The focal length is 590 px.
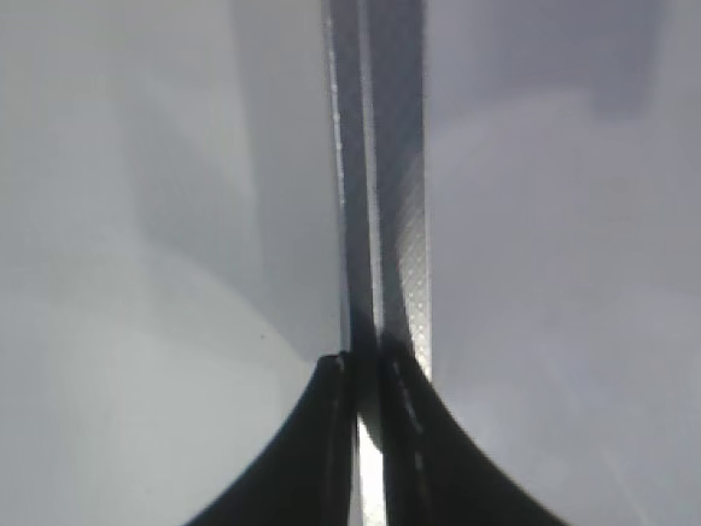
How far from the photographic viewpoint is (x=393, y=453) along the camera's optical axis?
0.303ft

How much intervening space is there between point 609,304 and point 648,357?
16 mm

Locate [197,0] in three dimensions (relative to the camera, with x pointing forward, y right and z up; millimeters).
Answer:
(95, -25, 42)

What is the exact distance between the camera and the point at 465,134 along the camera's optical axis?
10.0cm

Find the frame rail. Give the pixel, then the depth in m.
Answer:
[386,214], 0.104 m

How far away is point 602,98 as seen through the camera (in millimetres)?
102

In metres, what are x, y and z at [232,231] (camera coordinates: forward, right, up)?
(0.110, -0.022, 0.006)

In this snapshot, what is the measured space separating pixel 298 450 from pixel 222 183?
4.9 cm

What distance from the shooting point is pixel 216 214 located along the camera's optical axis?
109mm

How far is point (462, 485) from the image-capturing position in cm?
7.5

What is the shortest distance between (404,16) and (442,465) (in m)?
0.066

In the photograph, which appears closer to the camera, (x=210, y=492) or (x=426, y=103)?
(x=426, y=103)

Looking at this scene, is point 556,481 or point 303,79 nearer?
point 303,79

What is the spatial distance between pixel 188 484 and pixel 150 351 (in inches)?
1.31

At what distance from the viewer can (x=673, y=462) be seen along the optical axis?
0.133 m

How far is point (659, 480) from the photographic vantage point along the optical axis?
135 mm

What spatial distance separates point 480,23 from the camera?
3.73 inches
